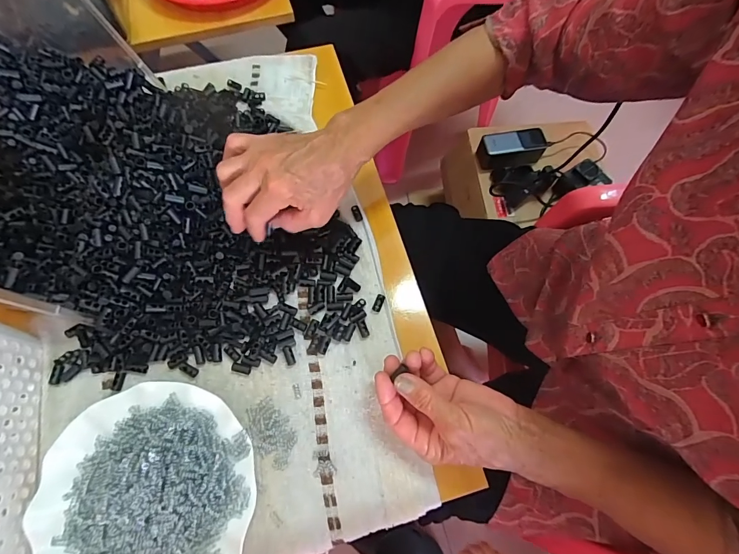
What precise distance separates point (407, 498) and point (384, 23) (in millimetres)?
740

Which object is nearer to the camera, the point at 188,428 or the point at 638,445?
the point at 188,428

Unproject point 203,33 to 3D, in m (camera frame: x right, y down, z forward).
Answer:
(-0.246, -0.362, 0.558)

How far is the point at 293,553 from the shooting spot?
33.1 cm

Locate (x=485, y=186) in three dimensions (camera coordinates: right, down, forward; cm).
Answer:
(24.6, -19.2, 79.3)

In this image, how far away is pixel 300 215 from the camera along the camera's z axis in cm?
36.7

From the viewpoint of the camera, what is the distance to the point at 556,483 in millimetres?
312

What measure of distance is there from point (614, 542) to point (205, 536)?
0.408 metres

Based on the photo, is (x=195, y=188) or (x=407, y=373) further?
(x=195, y=188)

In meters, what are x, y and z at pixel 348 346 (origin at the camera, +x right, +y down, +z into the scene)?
(-0.022, 0.073, 0.394)

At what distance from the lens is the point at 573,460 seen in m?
0.318

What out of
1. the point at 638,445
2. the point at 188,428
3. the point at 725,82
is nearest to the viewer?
the point at 725,82

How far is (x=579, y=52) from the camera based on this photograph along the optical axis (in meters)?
0.315

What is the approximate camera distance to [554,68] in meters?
0.348

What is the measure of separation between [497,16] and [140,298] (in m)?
0.437

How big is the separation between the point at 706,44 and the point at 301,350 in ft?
1.303

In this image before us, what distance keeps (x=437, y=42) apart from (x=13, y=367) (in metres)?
0.739

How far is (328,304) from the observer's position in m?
0.403

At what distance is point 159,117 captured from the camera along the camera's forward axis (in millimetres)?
405

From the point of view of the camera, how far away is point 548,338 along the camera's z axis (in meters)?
0.431

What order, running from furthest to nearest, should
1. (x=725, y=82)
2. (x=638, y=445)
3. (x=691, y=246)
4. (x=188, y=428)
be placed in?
(x=638, y=445) → (x=188, y=428) → (x=691, y=246) → (x=725, y=82)

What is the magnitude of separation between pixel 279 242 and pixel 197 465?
0.746ft

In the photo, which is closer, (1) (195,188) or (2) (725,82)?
(2) (725,82)
